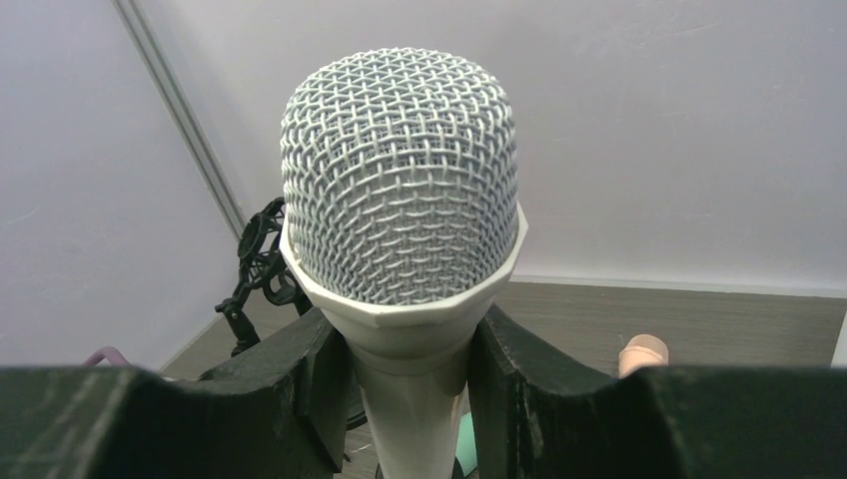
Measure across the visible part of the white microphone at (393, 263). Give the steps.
True size: about 4.5 cm
Endpoints: (288, 263), (514, 263)
Size in pixels = 514 - 288 = 226 px
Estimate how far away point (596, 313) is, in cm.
59.2
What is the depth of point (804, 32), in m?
0.429
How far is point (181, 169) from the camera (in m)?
0.825
